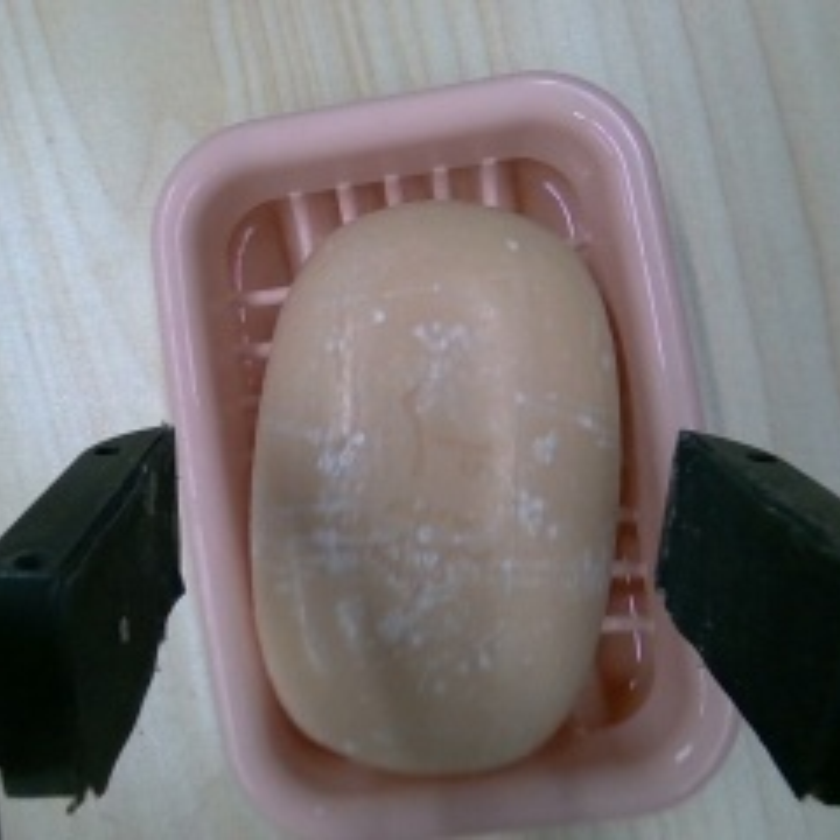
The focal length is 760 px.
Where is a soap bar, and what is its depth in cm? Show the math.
Pixel: (435, 498)
Edges: (434, 204), (434, 771)
Size in the image = 771 - 204 = 567 px
True size ~ 8.8 cm
Depth = focal length * true size / size in the image = 760 * 8.8 / 567 = 11.8 cm
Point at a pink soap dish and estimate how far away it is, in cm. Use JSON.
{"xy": [523, 145], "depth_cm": 12.7}
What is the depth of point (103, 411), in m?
0.161
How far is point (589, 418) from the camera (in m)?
0.114
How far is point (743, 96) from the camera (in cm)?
15.2
